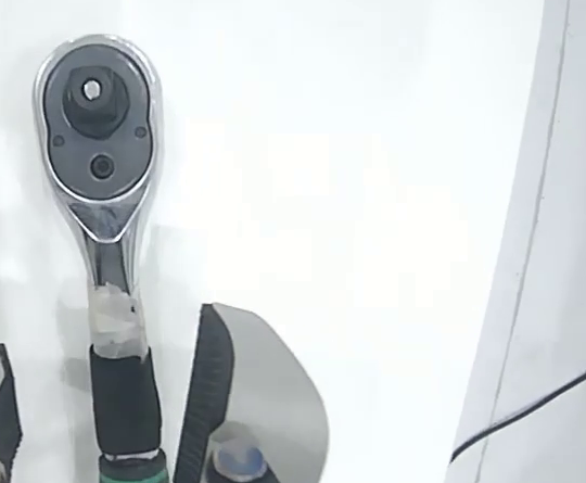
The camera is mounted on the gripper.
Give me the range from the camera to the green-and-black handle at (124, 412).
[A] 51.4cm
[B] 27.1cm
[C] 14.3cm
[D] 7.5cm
C
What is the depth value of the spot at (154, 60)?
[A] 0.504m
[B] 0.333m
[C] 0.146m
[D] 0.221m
C
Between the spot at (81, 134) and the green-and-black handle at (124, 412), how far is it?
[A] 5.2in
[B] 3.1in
B
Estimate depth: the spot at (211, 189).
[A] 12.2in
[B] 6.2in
B
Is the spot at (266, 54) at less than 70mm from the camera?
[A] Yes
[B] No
B
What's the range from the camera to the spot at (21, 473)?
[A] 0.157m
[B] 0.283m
A
